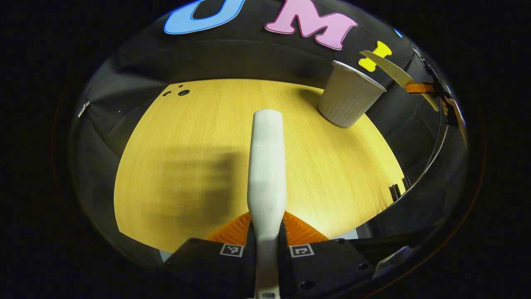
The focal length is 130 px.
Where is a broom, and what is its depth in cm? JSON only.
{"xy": [266, 166], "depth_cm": 11.8}
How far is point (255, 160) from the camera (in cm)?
12.2
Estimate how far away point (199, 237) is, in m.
0.179
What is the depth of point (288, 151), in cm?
33.0
